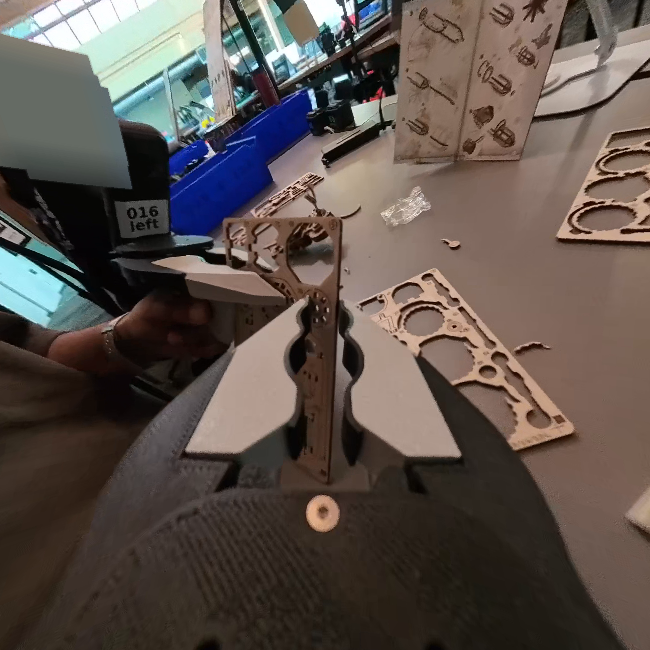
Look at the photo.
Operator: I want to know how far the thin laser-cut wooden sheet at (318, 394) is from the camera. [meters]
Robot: about 0.163 meters
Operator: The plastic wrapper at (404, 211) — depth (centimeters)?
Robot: about 34.9 centimeters
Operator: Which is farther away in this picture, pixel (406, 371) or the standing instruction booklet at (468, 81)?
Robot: the standing instruction booklet at (468, 81)
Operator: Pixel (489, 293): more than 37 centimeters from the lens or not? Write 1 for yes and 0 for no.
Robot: 0
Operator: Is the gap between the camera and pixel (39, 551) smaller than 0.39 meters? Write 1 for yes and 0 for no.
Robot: 1
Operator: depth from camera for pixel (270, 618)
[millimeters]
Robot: about 39 millimeters
